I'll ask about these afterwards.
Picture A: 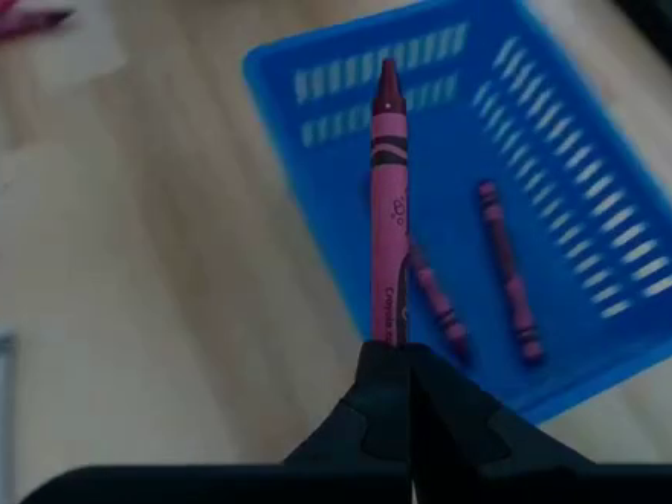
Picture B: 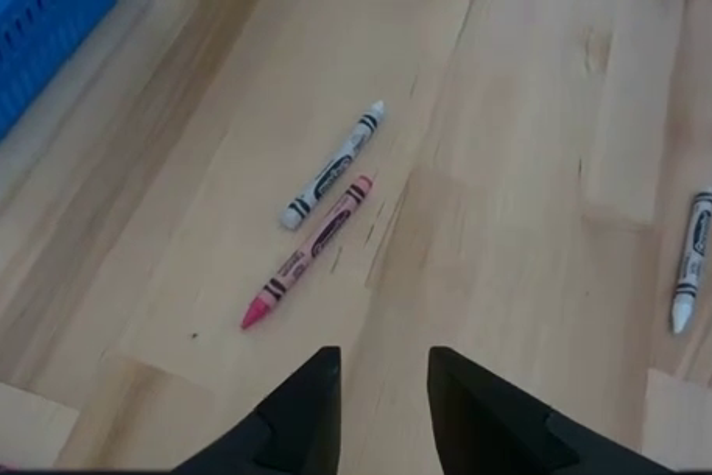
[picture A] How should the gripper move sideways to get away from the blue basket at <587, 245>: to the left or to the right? left
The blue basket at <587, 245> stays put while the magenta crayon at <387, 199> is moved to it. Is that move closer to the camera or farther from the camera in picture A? farther
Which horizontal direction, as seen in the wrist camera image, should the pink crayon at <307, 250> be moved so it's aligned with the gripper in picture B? right
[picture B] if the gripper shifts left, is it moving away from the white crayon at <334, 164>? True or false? false
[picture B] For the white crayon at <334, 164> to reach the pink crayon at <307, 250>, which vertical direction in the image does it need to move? down
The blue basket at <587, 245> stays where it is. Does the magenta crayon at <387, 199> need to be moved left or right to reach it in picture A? right
